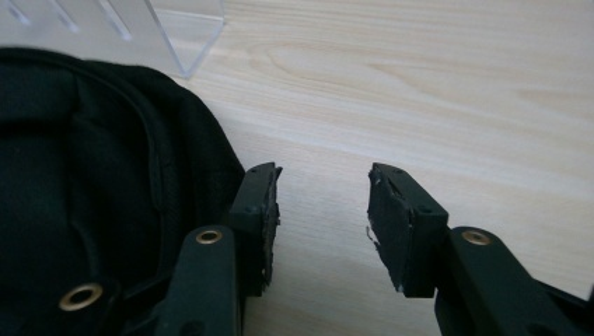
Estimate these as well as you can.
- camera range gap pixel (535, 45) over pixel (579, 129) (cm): 3
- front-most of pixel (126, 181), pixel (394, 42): pixel (126, 181)
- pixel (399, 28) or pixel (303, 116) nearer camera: pixel (303, 116)
